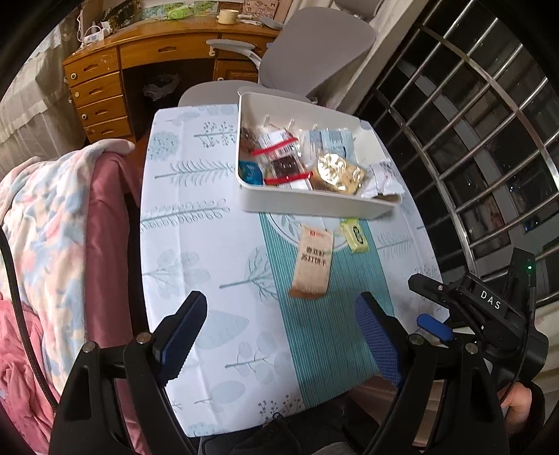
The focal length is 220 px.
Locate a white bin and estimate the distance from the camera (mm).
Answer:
[314,205], 343 mm

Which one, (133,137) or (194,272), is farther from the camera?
(133,137)

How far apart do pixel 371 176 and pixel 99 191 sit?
629mm

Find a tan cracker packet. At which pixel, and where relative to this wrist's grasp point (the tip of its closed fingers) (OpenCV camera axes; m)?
(313,264), offset (0.057, 0.008, 0.209)

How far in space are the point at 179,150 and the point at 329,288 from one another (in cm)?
37.7

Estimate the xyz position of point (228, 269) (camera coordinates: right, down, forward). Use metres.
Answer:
(-0.073, 0.047, 0.313)

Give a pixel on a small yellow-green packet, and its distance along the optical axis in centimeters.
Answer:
(355, 233), 38.5 centimeters

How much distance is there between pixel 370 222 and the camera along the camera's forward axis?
428 millimetres

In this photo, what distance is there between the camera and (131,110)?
0.848 metres

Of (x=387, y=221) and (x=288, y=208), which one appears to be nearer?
(x=288, y=208)

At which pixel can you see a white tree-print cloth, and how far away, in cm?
(189,196), 33.8 cm

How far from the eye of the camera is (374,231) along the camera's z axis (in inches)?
16.62

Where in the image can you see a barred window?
[472,123]

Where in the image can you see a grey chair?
[314, 53]

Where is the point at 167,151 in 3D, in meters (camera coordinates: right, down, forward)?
(-0.213, -0.167, 0.357)

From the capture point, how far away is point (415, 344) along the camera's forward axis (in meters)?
0.066

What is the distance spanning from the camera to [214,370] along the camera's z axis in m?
0.253

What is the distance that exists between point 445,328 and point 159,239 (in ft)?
1.364

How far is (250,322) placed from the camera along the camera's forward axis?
0.961 feet

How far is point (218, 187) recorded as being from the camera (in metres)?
0.358

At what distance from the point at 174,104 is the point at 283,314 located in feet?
5.030

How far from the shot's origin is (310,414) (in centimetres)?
25.4
